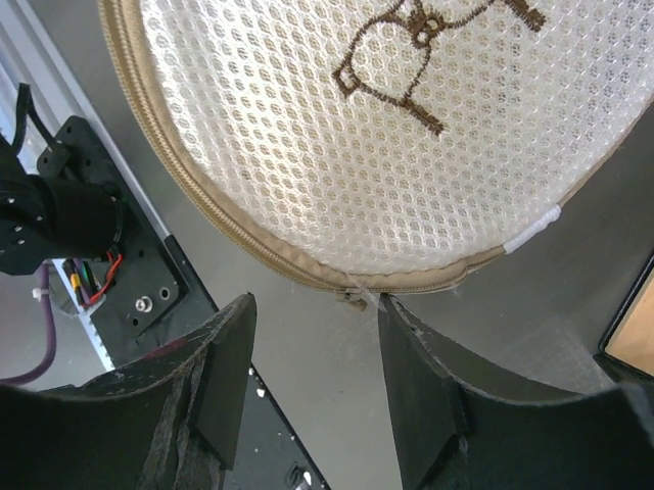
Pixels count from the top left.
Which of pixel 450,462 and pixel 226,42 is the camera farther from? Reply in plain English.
Farther: pixel 226,42

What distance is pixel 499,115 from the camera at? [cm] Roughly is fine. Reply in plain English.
The camera is 12cm from pixel 499,115.

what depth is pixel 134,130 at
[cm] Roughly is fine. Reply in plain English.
Roughly 34cm from the viewpoint.

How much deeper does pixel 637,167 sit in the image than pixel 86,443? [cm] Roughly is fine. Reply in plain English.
Around 16cm deeper.

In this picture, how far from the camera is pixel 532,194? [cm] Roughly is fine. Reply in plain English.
It's 13cm away.

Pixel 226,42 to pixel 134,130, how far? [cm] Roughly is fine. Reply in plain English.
Roughly 27cm in a straight line.

